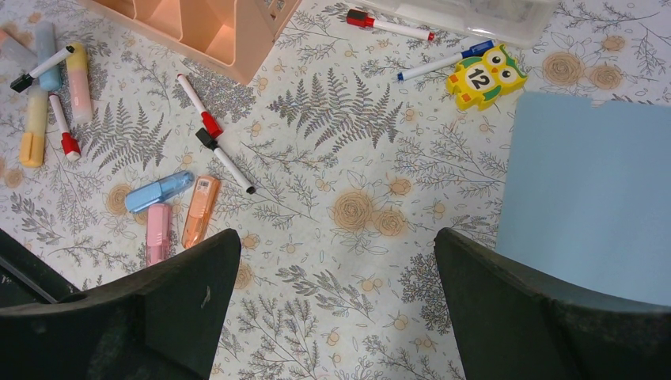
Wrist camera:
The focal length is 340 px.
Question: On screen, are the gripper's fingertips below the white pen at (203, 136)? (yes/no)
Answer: Yes

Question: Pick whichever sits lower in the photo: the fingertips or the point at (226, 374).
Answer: The point at (226, 374)

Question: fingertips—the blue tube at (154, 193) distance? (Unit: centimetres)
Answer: 32.7 centimeters

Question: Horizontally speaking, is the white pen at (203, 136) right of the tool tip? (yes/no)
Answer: No

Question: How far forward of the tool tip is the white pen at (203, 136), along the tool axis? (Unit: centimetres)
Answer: 22.8 centimeters

